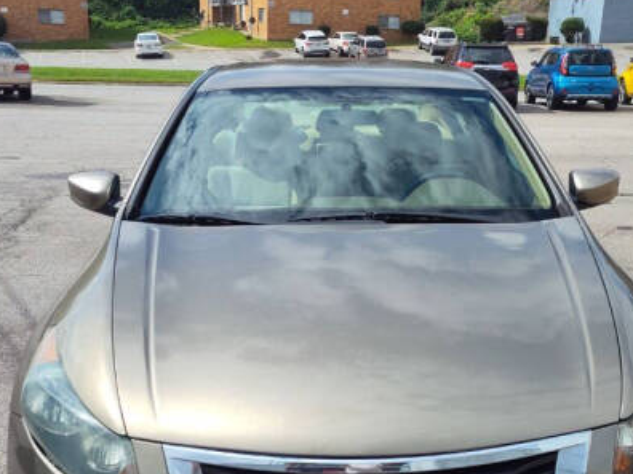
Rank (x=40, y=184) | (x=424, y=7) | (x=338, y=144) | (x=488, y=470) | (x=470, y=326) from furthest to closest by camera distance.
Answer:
(x=424, y=7)
(x=40, y=184)
(x=338, y=144)
(x=470, y=326)
(x=488, y=470)

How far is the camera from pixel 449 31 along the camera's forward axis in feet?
179

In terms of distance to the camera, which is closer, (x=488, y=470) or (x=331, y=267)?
(x=488, y=470)

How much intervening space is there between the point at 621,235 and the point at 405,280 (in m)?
6.25

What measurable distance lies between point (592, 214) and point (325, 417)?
781cm

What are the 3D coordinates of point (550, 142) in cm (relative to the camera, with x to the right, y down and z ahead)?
(422, -170, 1610)

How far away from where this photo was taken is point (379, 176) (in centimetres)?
360

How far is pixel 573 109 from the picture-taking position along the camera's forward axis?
25697 mm

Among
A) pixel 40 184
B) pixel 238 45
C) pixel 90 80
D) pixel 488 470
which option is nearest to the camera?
pixel 488 470

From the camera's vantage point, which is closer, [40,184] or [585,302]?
[585,302]

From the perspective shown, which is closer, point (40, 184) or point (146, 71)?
point (40, 184)

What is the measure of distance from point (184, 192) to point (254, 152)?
38 centimetres

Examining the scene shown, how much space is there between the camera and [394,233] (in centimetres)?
311

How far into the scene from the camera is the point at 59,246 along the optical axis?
26.2ft

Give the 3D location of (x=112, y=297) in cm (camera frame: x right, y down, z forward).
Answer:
(-61, 18, 275)

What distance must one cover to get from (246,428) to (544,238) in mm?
1402

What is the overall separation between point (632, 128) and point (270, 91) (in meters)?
16.9

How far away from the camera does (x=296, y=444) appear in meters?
2.09

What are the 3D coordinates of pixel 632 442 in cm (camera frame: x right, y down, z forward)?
(79, 52, 219)

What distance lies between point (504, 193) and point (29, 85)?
23.5 metres

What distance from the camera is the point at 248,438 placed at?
212 centimetres

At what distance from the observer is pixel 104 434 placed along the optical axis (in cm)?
224

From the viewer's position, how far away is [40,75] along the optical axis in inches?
1351
